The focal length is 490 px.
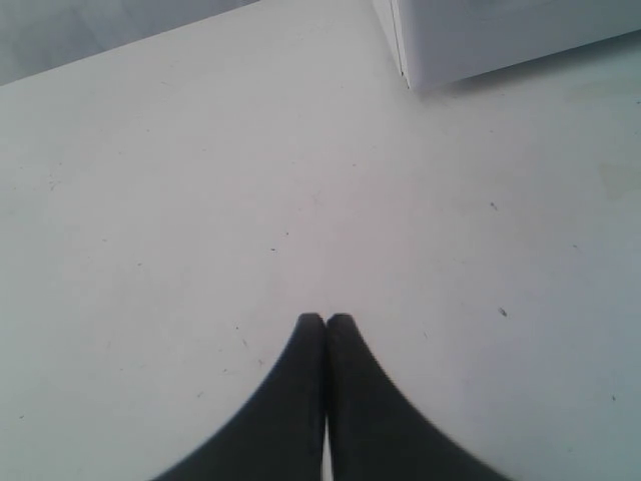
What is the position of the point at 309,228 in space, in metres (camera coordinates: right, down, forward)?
(-0.006, 0.008, 0.359)

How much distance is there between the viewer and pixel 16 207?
487 millimetres

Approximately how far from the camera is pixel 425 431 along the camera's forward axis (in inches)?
2.79

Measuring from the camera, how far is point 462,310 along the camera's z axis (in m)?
0.28

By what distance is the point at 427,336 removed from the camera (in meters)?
0.27

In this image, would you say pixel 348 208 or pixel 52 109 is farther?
pixel 52 109

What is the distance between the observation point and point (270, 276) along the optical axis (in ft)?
1.09

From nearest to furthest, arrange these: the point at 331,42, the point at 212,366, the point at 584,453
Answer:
the point at 584,453
the point at 212,366
the point at 331,42

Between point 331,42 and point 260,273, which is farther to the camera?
point 331,42

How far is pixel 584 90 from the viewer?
39.0cm

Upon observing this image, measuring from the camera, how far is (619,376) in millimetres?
229

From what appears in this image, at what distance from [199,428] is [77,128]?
42.8 centimetres

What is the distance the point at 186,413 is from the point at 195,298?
0.09 metres

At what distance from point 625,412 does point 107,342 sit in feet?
0.97

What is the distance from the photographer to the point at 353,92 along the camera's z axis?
18.68 inches

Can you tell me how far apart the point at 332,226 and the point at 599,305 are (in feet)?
0.56

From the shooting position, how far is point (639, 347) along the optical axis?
0.779 ft

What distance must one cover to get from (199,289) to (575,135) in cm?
28.9

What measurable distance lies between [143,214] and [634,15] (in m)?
0.43

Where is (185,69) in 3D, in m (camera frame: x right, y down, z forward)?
(-0.160, -0.179, 0.598)

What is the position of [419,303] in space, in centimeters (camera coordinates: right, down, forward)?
(5.8, 4.9, 28.6)

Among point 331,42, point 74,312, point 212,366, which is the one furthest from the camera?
point 331,42
